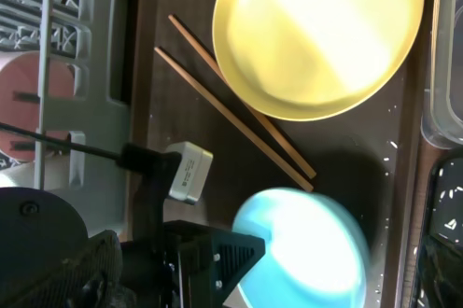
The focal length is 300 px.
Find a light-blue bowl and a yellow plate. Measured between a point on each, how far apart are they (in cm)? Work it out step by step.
Light-blue bowl: pixel (304, 281), depth ≈ 26.8 cm
Yellow plate: pixel (313, 37), depth ≈ 27.7 cm
Offset in the image plane ≈ 22.0 cm
Depth offset = 27.7 - 26.8 = 0.9 cm
Straight-line distance = √(offset in the image plane² + depth offset²) = √(22.0² + 0.9²) = 22.0 cm
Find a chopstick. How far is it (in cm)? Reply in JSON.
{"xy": [182, 73], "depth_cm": 33.5}
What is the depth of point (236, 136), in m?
0.311
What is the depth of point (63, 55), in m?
0.301
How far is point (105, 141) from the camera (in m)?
0.344
